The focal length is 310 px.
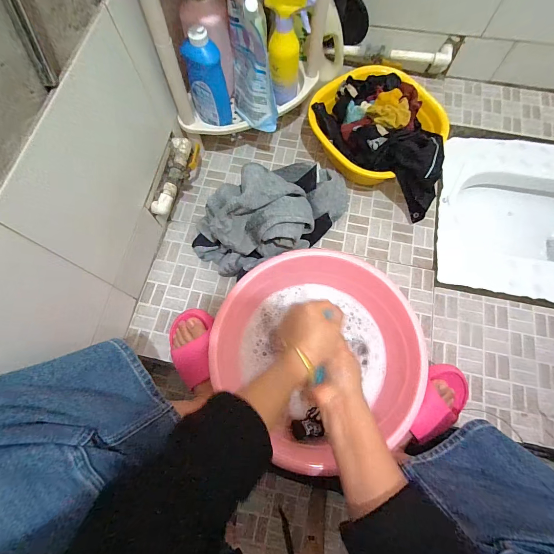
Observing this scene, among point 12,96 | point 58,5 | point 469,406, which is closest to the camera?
point 12,96

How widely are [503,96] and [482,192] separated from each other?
0.244 metres

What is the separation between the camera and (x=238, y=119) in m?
0.673

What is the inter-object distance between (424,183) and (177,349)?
568 mm

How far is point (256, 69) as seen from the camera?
0.538 metres

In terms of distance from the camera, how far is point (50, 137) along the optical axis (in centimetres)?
37.0

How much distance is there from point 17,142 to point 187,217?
0.377 metres

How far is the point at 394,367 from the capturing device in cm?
54.0

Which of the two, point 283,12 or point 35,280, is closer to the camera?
point 35,280

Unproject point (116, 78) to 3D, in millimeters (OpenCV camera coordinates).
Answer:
(-238, -292, 455)

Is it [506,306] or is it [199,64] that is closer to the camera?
[199,64]

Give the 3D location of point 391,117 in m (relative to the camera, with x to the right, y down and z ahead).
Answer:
(0.220, -0.307, 0.594)

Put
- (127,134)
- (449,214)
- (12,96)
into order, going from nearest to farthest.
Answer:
(12,96) → (127,134) → (449,214)

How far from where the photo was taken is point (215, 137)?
0.756 metres

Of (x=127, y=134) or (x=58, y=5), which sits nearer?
(x=58, y=5)

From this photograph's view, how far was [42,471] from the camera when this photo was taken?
0.270m

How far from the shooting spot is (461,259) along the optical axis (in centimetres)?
66.5

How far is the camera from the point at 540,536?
27.6 centimetres

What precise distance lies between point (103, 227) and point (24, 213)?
15.0cm

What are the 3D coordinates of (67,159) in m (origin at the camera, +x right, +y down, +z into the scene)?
(-0.276, -0.155, 0.405)

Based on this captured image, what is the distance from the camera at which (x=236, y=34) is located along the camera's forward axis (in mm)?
541

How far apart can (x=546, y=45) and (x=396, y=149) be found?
0.482 meters

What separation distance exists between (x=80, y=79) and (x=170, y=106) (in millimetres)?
234
